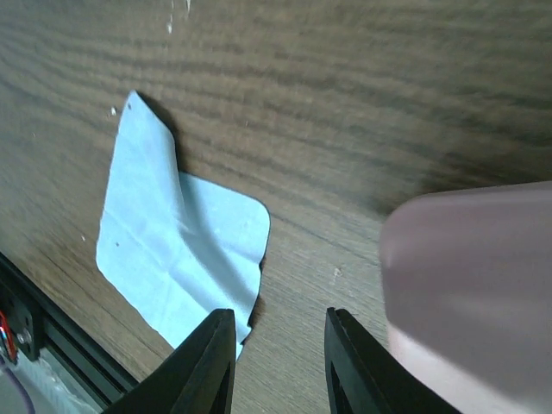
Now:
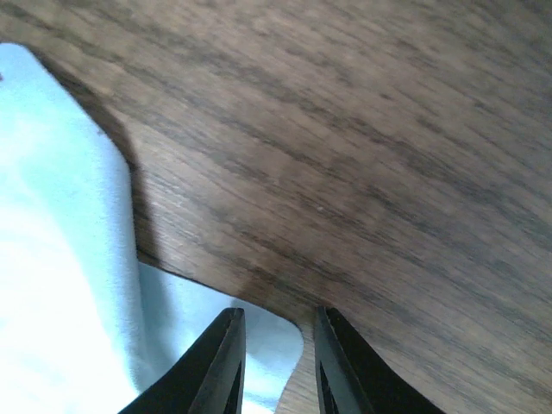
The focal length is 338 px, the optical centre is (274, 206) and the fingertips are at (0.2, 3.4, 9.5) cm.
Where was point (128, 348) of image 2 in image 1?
[175, 217]
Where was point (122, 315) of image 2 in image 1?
[175, 199]
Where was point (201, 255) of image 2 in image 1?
[205, 166]
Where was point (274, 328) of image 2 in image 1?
[245, 203]
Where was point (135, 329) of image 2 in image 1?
[178, 207]
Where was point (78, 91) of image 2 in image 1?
[151, 103]
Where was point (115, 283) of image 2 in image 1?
[170, 183]
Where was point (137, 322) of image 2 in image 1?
[179, 203]
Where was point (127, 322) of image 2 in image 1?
[174, 203]
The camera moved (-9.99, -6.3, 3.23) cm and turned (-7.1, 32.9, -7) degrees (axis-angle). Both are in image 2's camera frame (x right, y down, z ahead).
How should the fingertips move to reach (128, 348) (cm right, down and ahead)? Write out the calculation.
In image 1: (175, 217)
Lens distortion: small
With the camera's turn undone = (175, 217) rotated by (7.1, -32.9, 7) degrees = (-118, 135)
Disparity in x = -118 - 128 = -246 px
Pixels from centre = -118 - 274 = -392 px
Depth = (focal length * move right - pixels from centre * move ahead) / disparity = (338 * (-9.99) - (-392) * 3.23) / (-246) = (-3376.62 - (-1266.16)) / (-246) = -2110.46 / (-246) = 8.6 cm
Right of the camera = (x - centre x) * depth / focal length = (128 - 274) * 8.6 / 338 = -3.7 cm
Down from the camera = (y - centre y) * depth / focal length = (348 - 206) * 8.6 / 338 = 3.6 cm
Offset = (right, down, depth) - fingertips = (-3.7, 3.6, 8.6) - (0.2, 3.4, 9.5) = (-3.9, 0.2, -0.9) cm
Between the fingers? maybe
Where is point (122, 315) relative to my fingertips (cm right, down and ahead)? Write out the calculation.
In image 1: (175, 199)
Lens distortion: small
With the camera's turn undone = (175, 199) rotated by (7.1, -32.9, 7) degrees = (-116, 108)
Disparity in x = -116 - 122 = -238 px
Pixels from centre = -116 - 274 = -390 px
Depth = (focal length * move right - pixels from centre * move ahead) / disparity = (338 * (-9.99) - (-390) * 3.23) / (-238) = (-3376.62 - (-1259.7)) / (-238) = -2116.92 / (-238) = 8.9 cm
Right of the camera = (x - centre x) * depth / focal length = (122 - 274) * 8.9 / 338 = -4.0 cm
Down from the camera = (y - centre y) * depth / focal length = (315 - 206) * 8.9 / 338 = 2.9 cm
Offset = (right, down, depth) - fingertips = (-4.0, 2.9, 8.9) - (0.2, 3.4, 9.5) = (-4.2, -0.5, -0.6) cm
Between the fingers? maybe
